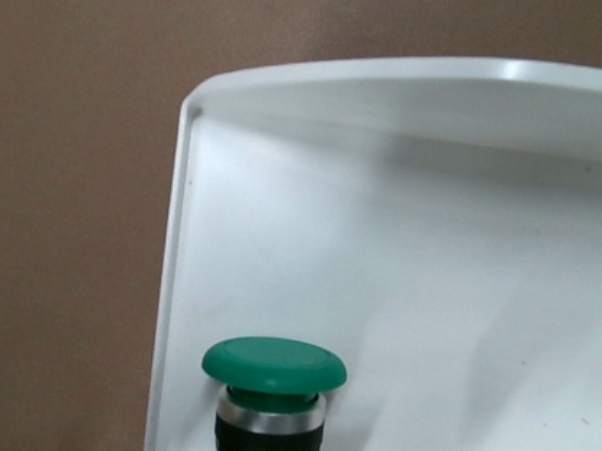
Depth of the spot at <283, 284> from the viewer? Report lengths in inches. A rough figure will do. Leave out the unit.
7
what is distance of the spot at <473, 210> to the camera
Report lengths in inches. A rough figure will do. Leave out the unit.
7
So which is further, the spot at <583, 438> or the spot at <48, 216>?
spot at <48, 216>
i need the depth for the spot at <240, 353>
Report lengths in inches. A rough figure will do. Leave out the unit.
6
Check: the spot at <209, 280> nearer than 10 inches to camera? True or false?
True.
